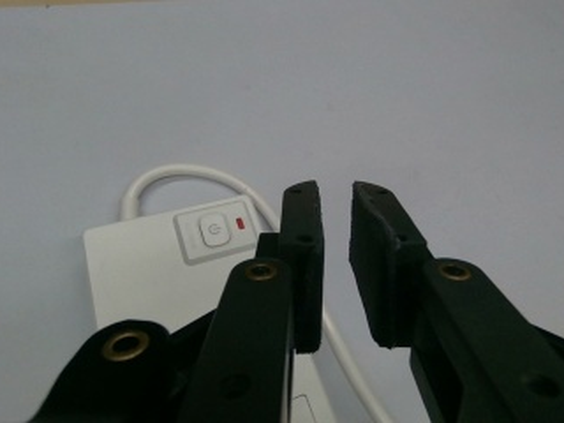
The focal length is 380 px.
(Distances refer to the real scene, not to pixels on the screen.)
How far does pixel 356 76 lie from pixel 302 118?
73mm

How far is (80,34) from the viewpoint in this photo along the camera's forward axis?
0.960ft

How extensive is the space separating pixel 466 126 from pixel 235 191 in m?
0.20

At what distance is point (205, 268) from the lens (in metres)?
0.19

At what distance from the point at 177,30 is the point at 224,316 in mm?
304

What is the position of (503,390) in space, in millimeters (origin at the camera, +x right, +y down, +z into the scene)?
(28, 23, 47)

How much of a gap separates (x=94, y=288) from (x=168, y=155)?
0.10 metres

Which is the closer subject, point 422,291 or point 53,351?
point 422,291

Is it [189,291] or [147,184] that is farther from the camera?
[147,184]

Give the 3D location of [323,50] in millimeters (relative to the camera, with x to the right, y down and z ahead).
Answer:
(36, -139, 328)

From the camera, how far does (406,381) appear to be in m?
0.20

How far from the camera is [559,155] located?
1.015 feet

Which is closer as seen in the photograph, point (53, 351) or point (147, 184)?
point (53, 351)

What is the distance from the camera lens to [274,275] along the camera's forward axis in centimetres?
7.4

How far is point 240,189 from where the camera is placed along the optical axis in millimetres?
239

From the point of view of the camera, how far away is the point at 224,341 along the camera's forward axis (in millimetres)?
59

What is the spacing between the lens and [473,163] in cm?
28.9

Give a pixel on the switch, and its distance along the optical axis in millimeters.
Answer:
(215, 231), 199 millimeters
